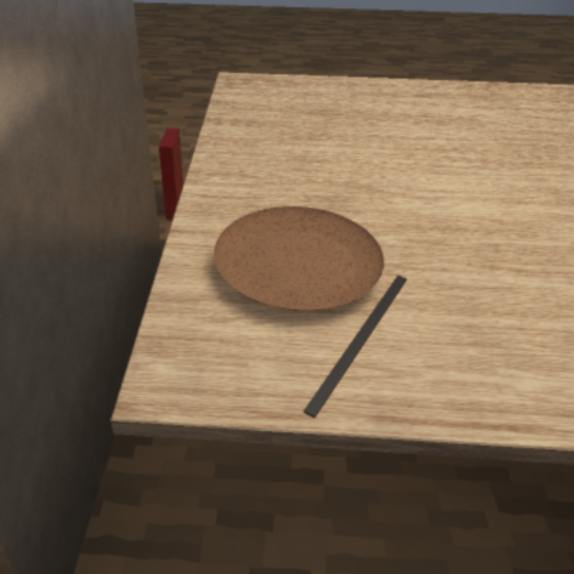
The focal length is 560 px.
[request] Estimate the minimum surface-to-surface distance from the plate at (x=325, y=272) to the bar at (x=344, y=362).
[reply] 2.3 cm
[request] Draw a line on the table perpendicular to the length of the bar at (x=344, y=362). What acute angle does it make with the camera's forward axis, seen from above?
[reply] 60°
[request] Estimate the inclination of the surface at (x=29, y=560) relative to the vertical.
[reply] 0°
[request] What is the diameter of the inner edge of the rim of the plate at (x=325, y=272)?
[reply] 25.2 cm
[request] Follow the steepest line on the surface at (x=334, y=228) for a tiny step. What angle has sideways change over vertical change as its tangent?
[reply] 61°
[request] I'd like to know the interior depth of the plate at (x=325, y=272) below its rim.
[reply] 2.3 cm
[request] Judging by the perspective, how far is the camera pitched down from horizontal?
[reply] 41°
